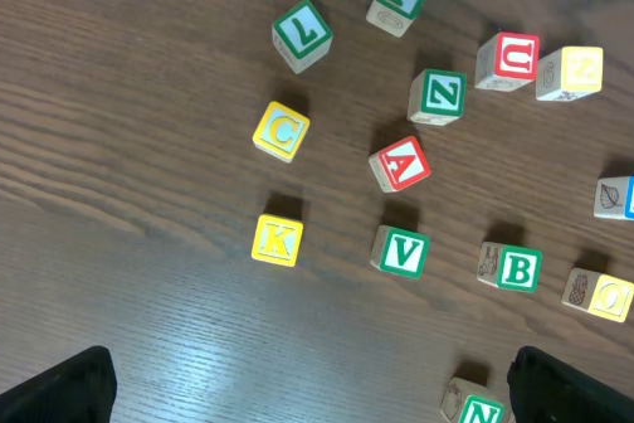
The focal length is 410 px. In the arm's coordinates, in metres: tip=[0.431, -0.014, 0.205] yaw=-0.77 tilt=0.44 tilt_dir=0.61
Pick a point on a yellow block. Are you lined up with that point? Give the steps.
Yellow block: at (278, 232)
Spot straight below the gripper: (282, 264)
Offset right in the image ≈ -0.003 m
Offset up in the image ≈ 0.025 m
Image right, in the arm's axes = (cos(yaw), sin(yaw)) = (cos(-0.77), sin(-0.77)) = (0.718, -0.696)
Image up, in the arm's axes = (-sin(yaw), cos(yaw)) = (0.696, 0.718)
Move = offset right * image right + offset up * image up = -0.003 * (0.718, -0.696) + 0.025 * (0.696, 0.718) = (0.015, 0.020) m
New position = tip + move = (0.431, -0.014) + (0.015, 0.020) = (0.446, 0.006) m
Length of the move = sqrt(0.015^2 + 0.020^2) = 0.025 m
Lined up (within 0.02 m)? 0.025 >= 0.02, so no
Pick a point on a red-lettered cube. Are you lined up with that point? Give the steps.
Red-lettered cube: at (399, 164)
Spot straight below the gripper: (282, 264)
Offset right in the image ≈ 0.077 m
Offset up in the image ≈ 0.072 m
Image right, in the arm's axes = (cos(yaw), sin(yaw)) = (cos(-0.77), sin(-0.77)) = (0.718, -0.696)
Image up, in the arm's axes = (-sin(yaw), cos(yaw)) = (0.696, 0.718)
Move = offset right * image right + offset up * image up = 0.077 * (0.718, -0.696) + 0.072 * (0.696, 0.718) = (0.105, -0.002) m
New position = tip + move = (0.431, -0.014) + (0.105, -0.002) = (0.536, -0.016) m
Length of the move = sqrt(0.105^2 + (-0.002)^2) = 0.105 m
Lined up (within 0.02 m)? 0.105 >= 0.02, so no
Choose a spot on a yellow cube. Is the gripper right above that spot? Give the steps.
Yellow cube: at (282, 130)
Spot straight below the gripper: (282, 264)
Offset right in the image ≈ -0.001 m
Offset up in the image ≈ 0.093 m
Image right, in the arm's axes = (cos(yaw), sin(yaw)) = (cos(-0.77), sin(-0.77)) = (0.718, -0.696)
Image up, in the arm's axes = (-sin(yaw), cos(yaw)) = (0.696, 0.718)
Move = offset right * image right + offset up * image up = -0.001 * (0.718, -0.696) + 0.093 * (0.696, 0.718) = (0.064, 0.067) m
New position = tip + move = (0.431, -0.014) + (0.064, 0.067) = (0.495, 0.053) m
Length of the move = sqrt(0.064^2 + 0.067^2) = 0.093 m
Lined up (within 0.02 m)? 0.093 >= 0.02, so no
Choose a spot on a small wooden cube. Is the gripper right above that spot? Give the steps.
Small wooden cube: at (472, 407)
Spot straight below the gripper: (282, 264)
Offset right in the image ≈ 0.135 m
Offset up in the image ≈ -0.099 m
Image right, in the arm's axes = (cos(yaw), sin(yaw)) = (cos(-0.77), sin(-0.77)) = (0.718, -0.696)
Image up, in the arm's axes = (-sin(yaw), cos(yaw)) = (0.696, 0.718)
Move = offset right * image right + offset up * image up = 0.135 * (0.718, -0.696) + (-0.099) * (0.696, 0.718) = (0.028, -0.165) m
New position = tip + move = (0.431, -0.014) + (0.028, -0.165) = (0.459, -0.179) m
Length of the move = sqrt(0.028^2 + (-0.165)^2) = 0.167 m
Lined up (within 0.02 m)? 0.167 >= 0.02, so no
